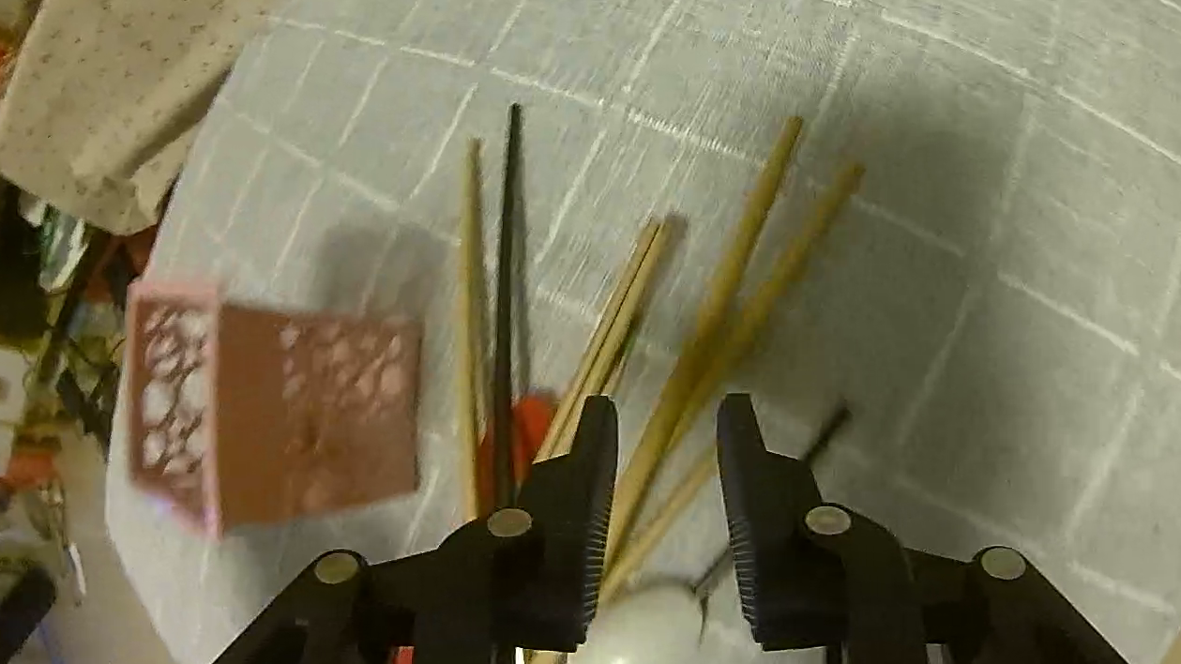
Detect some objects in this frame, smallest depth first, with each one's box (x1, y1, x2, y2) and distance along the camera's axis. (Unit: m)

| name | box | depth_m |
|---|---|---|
| pink plastic basket | [126, 279, 419, 537] | 0.125 |
| wooden chopstick | [491, 103, 522, 509] | 0.183 |
| wooden chopstick | [458, 139, 483, 522] | 0.212 |

